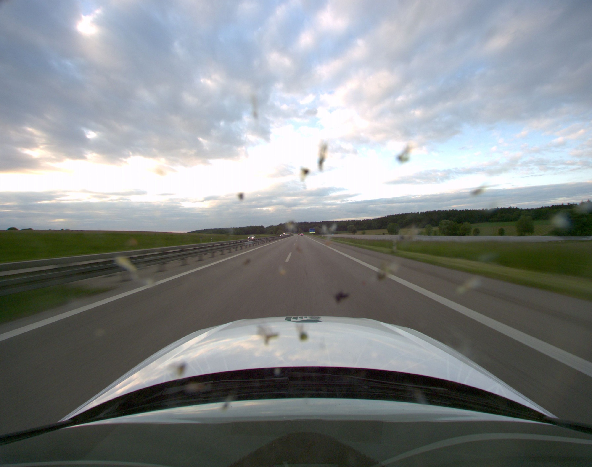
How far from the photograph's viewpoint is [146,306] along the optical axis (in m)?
4.86

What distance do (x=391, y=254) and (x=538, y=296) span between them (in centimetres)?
1025

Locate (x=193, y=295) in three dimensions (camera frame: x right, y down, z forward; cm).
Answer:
(-274, 160, 569)

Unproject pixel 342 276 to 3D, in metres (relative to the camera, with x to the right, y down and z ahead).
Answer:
(1.48, 1.54, 7.83)

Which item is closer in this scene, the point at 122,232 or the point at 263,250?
the point at 263,250

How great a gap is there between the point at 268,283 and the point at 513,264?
9.55 m

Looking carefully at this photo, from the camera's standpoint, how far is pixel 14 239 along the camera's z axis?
22832 millimetres

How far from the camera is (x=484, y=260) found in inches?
396

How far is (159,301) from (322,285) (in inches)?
167

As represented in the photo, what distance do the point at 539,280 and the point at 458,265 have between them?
303 cm

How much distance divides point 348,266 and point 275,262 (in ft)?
13.5

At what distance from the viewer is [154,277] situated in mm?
8543

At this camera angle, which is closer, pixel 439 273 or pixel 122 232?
pixel 439 273

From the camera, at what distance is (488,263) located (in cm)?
982

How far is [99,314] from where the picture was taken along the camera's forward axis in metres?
4.48

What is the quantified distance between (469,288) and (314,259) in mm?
8304

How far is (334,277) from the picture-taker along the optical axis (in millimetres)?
7751

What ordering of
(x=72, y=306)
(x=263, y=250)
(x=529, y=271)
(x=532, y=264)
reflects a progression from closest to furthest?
(x=72, y=306) → (x=529, y=271) → (x=532, y=264) → (x=263, y=250)

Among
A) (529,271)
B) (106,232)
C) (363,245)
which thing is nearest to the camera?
(529,271)

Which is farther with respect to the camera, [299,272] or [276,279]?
[299,272]

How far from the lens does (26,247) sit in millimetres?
22026

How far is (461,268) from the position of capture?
884cm

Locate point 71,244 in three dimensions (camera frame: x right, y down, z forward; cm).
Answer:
(-2699, 147, 2613)
